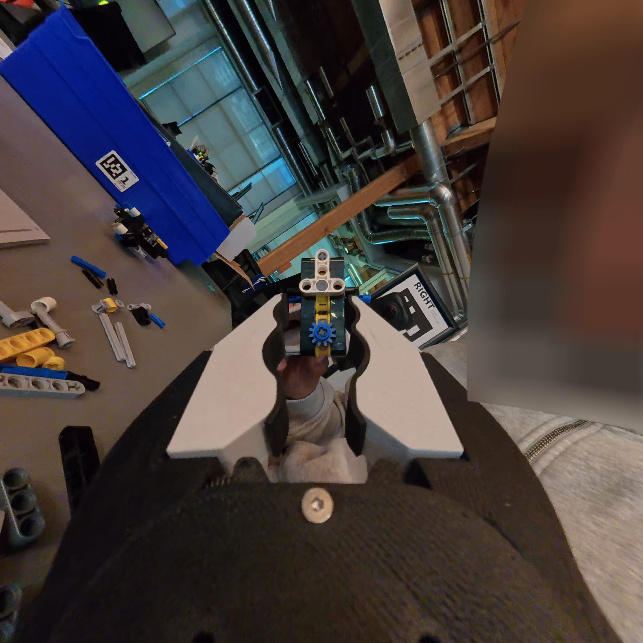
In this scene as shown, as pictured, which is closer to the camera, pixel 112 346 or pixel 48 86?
pixel 112 346

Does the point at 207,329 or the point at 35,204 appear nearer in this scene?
the point at 35,204

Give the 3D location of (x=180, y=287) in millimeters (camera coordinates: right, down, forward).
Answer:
(-200, -48, 383)

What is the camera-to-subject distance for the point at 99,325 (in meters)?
0.181

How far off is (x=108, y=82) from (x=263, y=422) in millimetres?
463

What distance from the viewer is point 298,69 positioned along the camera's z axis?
12.398 ft

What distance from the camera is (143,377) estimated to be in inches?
7.32

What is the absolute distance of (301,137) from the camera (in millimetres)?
4847

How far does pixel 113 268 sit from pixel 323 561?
0.955ft

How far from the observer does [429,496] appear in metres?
0.052

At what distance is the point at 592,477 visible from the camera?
0.578ft

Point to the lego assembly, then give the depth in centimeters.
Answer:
[323,314], 14.1 centimeters

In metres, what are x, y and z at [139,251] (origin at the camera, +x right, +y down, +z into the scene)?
(-0.204, -0.079, 0.303)

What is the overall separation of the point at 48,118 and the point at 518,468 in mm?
531

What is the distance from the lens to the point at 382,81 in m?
2.392

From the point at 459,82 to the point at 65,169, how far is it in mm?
3606

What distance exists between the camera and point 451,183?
279.1 cm

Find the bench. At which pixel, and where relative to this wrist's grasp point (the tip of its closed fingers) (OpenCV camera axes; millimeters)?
(52, 208), offset (-221, -78, 69)

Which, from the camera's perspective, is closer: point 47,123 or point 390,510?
point 390,510
